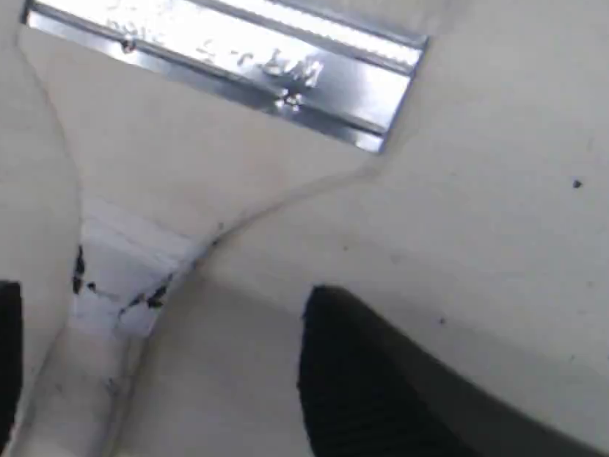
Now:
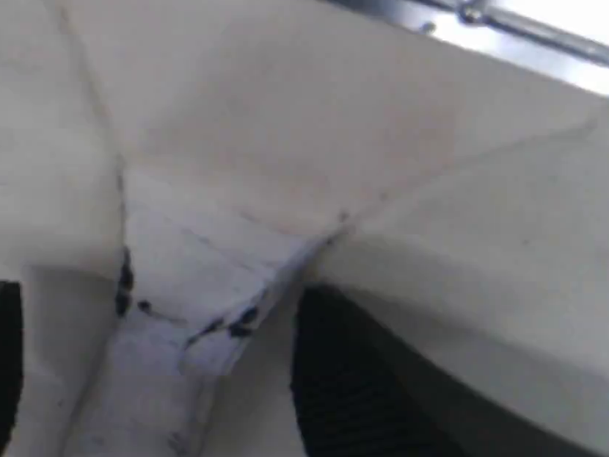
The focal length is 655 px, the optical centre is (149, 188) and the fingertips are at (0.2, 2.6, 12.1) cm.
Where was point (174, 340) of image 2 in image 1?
[111, 310]
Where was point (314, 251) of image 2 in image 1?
[204, 249]
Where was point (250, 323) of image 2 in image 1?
[161, 298]
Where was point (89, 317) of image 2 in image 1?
[54, 294]
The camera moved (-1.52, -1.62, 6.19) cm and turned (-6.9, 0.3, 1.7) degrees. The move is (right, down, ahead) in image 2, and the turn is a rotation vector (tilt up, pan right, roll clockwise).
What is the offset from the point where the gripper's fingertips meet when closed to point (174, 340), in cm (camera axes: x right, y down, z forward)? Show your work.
In image 1: (111, 310)
Lens distortion: small
With the camera's turn undone = (111, 310) rotated by (6.9, -0.3, -1.7) degrees = (111, 231)
Shift in y = 231 − 340 = -109 px
Pixels from centre = 231 − 188 = 43 px
Depth = (focal length × move down − pixels from centre × move ahead) / shift = (655 × (-1.62) − 43 × 6.19) / (-109) = (-1061.1 − 266.17) / (-109) = -1327.27 / (-109) = 12.2 cm
Right of the camera = (x − centre x) × depth / focal length = (174 − 149) × 12.2 / 655 = 0.5 cm
Down from the camera = (y − centre y) × depth / focal length = (340 − 188) × 12.2 / 655 = 2.8 cm
From the fingertips = (right, down, depth) − fingertips = (0.5, 2.8, 12.2) − (0.2, 2.6, 12.1) = (0.3, 0.2, 0.1) cm
Would closing now pinch that exact spot? yes
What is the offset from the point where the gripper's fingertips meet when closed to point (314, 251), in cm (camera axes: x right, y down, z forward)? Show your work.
In image 1: (204, 249)
Lens distortion: small
With the camera's turn undone = (204, 249) rotated by (6.9, -0.3, -1.7) degrees = (201, 168)
Shift in x = 201 − 314 = -113 px
Pixels from centre = 201 − 149 = 52 px
Depth = (focal length × move right − pixels from centre × move ahead) / shift = (655 × (-1.52) − 52 × 6.19) / (-113) = (-995.6 − 321.88) / (-113) = -1317.48 / (-113) = 11.7 cm
Right of the camera = (x − centre x) × depth / focal length = (314 − 149) × 11.7 / 655 = 2.9 cm
Down from the camera = (y − centre y) × depth / focal length = (251 − 188) × 11.7 / 655 = 1.1 cm
From the fingertips = (right, down, depth) − fingertips = (2.9, 1.1, 11.7) − (0.2, 2.6, 12.1) = (2.7, -1.5, -0.4) cm
Would closing now pinch that exact spot? maybe
